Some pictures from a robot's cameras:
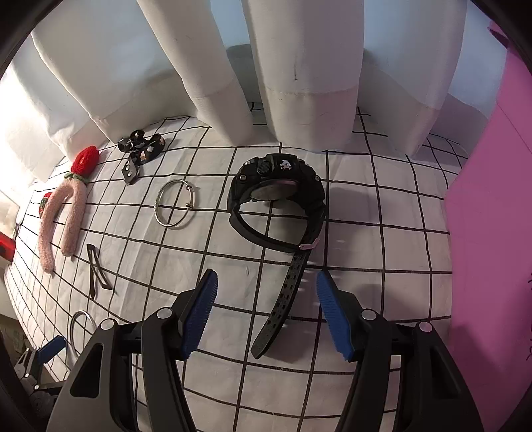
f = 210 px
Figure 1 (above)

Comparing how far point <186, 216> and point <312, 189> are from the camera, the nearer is point <312, 189>.
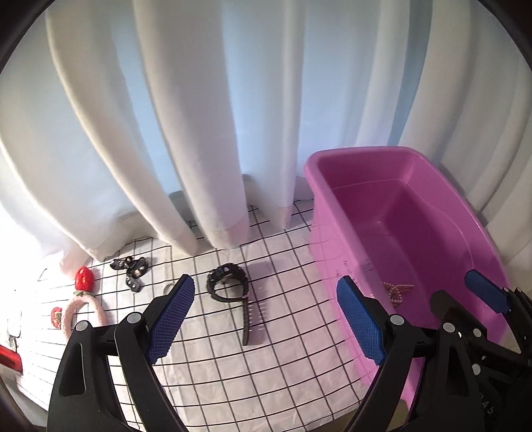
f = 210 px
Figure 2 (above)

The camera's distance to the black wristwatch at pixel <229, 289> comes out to 33.4 centimeters.
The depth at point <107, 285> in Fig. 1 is 15.5 centimeters.
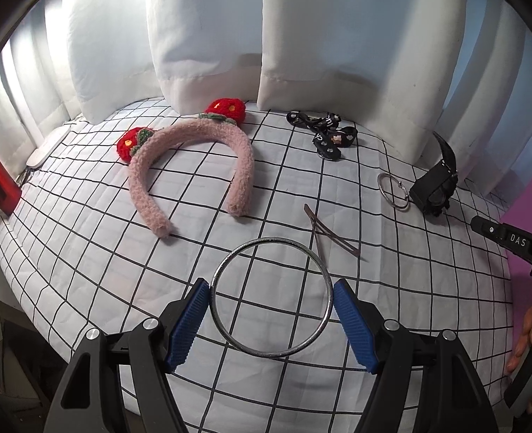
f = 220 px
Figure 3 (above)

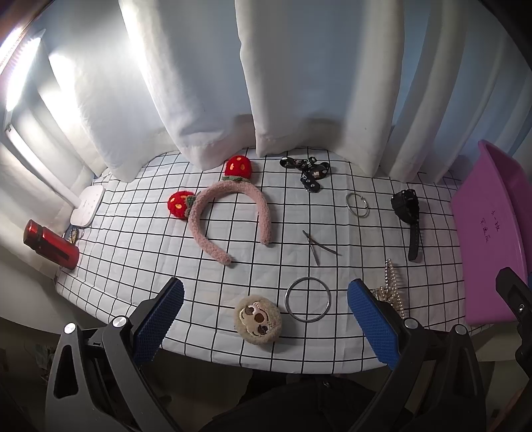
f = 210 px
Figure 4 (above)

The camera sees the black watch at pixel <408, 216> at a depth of 31.0 centimeters.
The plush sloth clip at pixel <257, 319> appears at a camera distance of 25.5 centimeters.
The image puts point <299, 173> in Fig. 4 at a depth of 40.8 centimeters.
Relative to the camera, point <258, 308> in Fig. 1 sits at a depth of 13.8 centimeters.
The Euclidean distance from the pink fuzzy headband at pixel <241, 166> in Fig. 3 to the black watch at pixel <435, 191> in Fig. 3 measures 22.0 centimeters.
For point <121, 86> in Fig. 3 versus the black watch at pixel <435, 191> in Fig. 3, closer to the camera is the black watch at pixel <435, 191> in Fig. 3.
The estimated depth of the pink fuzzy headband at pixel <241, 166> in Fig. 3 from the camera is 21.0 centimeters.
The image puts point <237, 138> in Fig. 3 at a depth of 23.5 centimeters.
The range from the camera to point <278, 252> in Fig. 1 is 15.3 centimeters.
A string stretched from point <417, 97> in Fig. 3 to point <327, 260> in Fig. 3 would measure 23.1 centimeters.
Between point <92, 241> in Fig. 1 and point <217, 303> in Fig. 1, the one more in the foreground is point <217, 303> in Fig. 1.
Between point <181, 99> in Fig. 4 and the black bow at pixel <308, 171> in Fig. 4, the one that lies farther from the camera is the black bow at pixel <308, 171> in Fig. 4.
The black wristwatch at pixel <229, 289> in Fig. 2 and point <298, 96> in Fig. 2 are 31.1 centimeters apart.
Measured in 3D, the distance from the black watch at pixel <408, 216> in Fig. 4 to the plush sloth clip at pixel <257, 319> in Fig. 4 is 31.2 centimeters.
